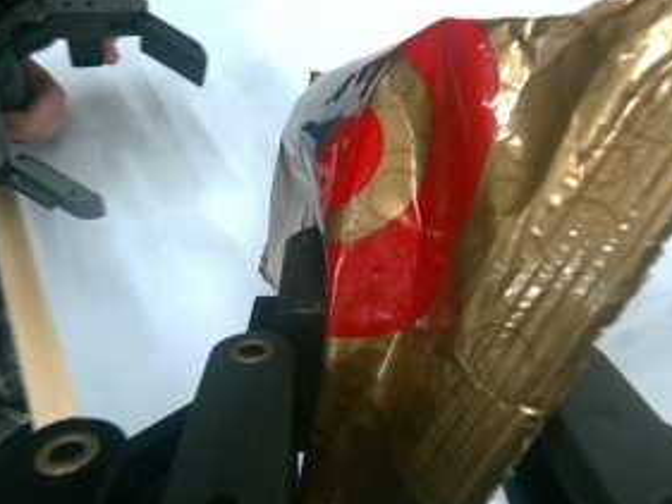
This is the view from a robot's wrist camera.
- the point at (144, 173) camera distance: 324 millimeters
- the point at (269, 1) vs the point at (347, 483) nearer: the point at (347, 483)
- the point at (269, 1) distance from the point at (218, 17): 39 millimeters
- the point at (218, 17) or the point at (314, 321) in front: the point at (314, 321)
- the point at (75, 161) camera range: 337 millimeters
